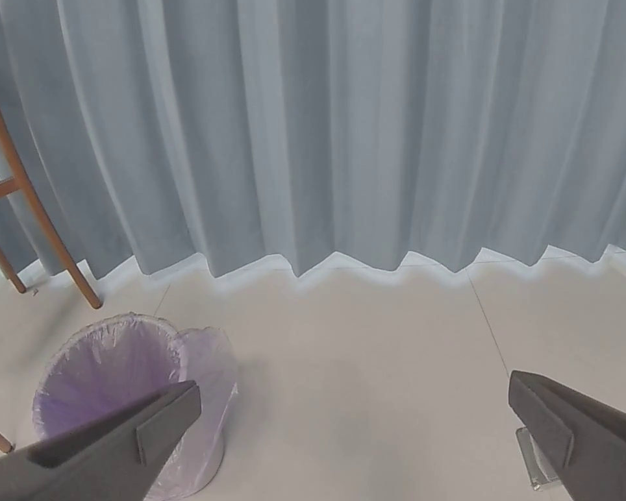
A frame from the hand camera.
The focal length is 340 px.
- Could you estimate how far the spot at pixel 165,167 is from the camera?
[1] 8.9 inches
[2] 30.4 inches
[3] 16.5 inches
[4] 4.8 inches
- [2]
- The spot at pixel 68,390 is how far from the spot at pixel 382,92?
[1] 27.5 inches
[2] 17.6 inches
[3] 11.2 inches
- [1]
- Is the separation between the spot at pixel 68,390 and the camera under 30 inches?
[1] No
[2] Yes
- [2]
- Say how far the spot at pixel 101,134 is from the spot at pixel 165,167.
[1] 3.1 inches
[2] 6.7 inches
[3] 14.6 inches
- [2]
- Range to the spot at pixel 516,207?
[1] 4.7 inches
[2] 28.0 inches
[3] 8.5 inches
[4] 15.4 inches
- [2]
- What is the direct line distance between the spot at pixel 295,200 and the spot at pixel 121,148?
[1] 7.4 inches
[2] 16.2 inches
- [2]
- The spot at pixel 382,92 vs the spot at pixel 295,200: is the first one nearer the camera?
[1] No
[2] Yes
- [2]
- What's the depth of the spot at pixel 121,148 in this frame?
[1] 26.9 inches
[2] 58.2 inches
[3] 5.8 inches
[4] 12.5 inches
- [1]
